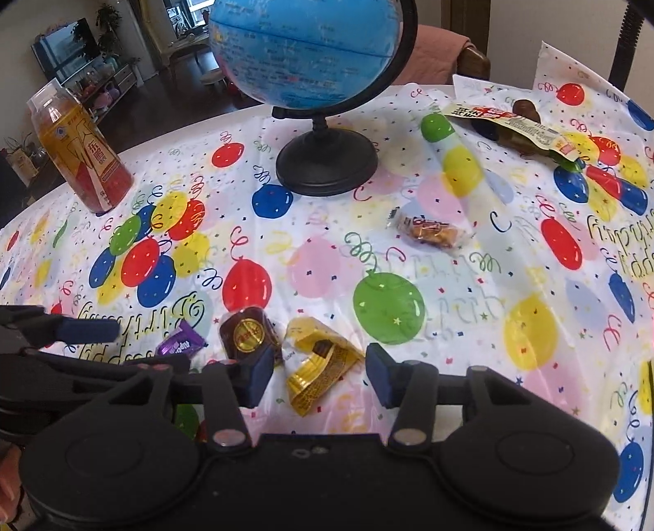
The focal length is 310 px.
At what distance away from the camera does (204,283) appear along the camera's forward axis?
0.224 meters

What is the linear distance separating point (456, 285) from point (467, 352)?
0.047m

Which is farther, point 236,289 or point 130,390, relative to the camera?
point 236,289

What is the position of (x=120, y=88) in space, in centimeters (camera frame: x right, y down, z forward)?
(-255.9, -226.5, 271.6)

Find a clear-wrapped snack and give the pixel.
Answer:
(430,234)

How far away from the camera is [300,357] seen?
0.183 metres

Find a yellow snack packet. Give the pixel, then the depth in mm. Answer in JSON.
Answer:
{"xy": [319, 368], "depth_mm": 146}

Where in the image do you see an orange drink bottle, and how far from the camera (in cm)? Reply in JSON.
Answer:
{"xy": [78, 152], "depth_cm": 23.8}

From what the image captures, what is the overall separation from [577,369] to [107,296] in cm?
37.4

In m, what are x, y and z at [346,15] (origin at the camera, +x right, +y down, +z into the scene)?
(0.012, -0.140, 0.129)

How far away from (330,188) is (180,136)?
26.9 cm

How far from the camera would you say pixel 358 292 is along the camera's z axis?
0.203m

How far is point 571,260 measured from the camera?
0.181 metres

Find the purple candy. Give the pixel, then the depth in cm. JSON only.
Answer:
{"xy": [181, 341], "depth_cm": 19.1}

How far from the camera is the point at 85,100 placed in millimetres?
2134

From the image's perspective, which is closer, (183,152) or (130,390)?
(130,390)

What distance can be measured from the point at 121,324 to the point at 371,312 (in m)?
0.202

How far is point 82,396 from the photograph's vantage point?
0.079 meters

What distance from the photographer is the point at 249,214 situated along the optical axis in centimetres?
25.7

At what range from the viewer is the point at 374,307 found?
0.194m

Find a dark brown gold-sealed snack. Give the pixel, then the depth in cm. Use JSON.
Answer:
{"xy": [247, 335], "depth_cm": 16.8}

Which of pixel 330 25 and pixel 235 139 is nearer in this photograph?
pixel 330 25
